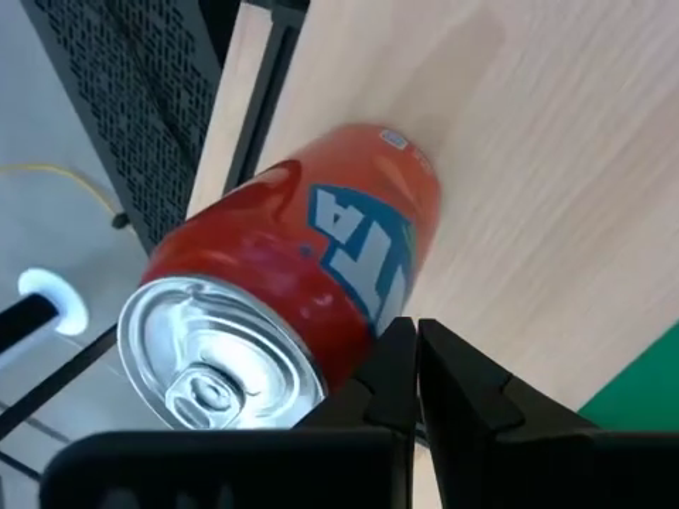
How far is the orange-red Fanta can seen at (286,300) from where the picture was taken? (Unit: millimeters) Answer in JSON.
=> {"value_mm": 104}
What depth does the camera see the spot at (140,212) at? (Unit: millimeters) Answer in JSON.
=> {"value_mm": 667}
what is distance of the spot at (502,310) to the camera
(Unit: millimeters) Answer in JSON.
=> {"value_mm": 197}
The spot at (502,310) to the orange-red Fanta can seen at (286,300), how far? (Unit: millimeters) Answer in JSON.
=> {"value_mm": 127}
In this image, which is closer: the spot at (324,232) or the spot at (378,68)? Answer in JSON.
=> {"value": "spot at (324,232)"}
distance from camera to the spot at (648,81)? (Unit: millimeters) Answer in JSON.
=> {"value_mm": 144}
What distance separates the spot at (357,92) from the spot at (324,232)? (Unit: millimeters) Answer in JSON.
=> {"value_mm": 82}
